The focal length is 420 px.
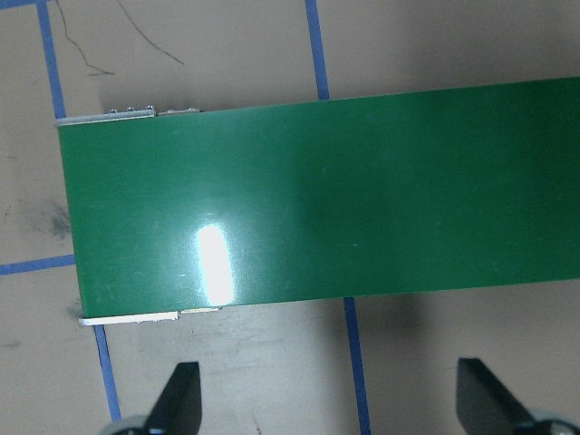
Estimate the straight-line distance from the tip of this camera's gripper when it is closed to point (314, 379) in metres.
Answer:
0.262

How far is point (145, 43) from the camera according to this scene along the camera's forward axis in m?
0.382

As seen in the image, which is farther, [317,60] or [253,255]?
[317,60]

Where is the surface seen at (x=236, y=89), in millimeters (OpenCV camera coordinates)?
(-53, -116, 383)

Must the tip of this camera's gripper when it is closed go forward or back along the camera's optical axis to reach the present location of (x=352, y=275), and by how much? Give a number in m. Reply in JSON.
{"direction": "forward", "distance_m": 0.170}

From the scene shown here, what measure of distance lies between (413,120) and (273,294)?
0.573 feet

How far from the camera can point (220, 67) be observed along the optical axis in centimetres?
38.2

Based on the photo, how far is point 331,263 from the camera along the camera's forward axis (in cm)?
33.0

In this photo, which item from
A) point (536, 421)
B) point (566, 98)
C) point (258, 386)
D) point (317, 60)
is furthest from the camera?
point (258, 386)

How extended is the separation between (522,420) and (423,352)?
30.5cm

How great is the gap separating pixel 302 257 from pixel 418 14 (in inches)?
9.44

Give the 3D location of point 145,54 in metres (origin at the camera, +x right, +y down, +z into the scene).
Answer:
(-0.136, -0.148, 0.383)

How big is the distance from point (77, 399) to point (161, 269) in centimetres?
19.3

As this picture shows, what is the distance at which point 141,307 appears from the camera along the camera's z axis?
336 mm

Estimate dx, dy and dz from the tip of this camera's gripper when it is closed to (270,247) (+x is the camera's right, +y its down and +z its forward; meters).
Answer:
(-0.030, -0.034, 0.170)

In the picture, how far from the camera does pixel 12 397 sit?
415 millimetres

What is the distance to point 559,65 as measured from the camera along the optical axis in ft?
1.219

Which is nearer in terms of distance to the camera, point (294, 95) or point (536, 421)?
point (536, 421)

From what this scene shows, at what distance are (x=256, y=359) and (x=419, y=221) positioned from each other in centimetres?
20.4

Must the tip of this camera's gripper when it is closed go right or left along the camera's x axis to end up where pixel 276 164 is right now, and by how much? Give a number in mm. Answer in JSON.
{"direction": "left", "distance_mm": 25}

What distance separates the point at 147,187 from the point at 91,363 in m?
0.203

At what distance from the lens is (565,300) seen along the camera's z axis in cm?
39.0

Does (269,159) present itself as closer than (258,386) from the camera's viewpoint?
Yes

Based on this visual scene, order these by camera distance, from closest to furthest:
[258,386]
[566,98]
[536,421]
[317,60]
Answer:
1. [536,421]
2. [566,98]
3. [317,60]
4. [258,386]

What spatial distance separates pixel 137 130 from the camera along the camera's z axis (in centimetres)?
32.3

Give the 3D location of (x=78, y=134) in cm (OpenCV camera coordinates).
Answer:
(-16.6, -6.4, 32.3)

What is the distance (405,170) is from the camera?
1.069 ft
